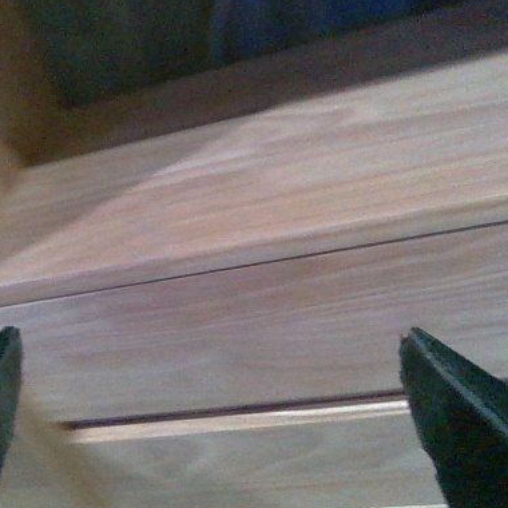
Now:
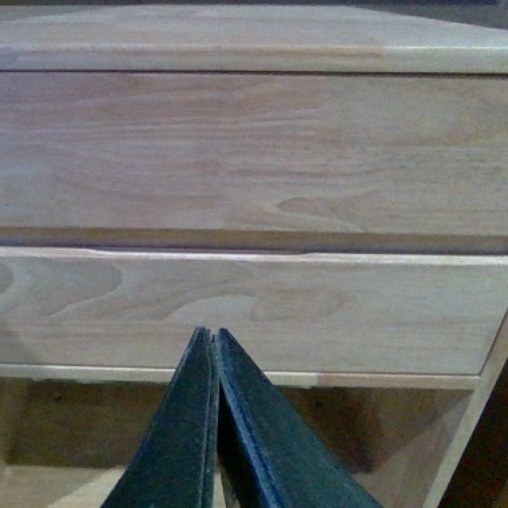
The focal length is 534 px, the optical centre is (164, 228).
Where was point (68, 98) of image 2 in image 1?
[235, 293]
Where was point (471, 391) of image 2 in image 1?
out of view
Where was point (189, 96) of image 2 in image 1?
[385, 267]
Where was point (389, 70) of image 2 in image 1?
out of view
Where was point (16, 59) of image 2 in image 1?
[168, 268]
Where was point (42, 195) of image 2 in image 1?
[221, 381]
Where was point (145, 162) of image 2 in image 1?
[337, 336]
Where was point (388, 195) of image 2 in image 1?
out of view
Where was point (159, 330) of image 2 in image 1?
[377, 477]
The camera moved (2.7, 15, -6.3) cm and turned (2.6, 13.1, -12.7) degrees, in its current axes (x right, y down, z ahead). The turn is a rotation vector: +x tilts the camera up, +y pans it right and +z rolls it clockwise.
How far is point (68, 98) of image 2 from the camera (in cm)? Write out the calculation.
Match in image 1: (235, 293)
Lens distortion: small
Without the rotation = (235, 293) rotated by (-2.6, -13.1, 12.7) degrees = (95, 318)
Shift in y = 318 − 98 = 220 px
Pixels from centre = 318 − 228 = 90 px
Depth = (focal length × move down − pixels from centre × move ahead) / shift = (534 × 15 − 90 × (-6.3)) / 220 = (8010 − (-567)) / 220 = 8577 / 220 = 39.0 cm
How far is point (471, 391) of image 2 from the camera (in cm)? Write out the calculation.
Match in image 1: out of view, so can't triangulate
Estimated depth ≈ 54.8 cm
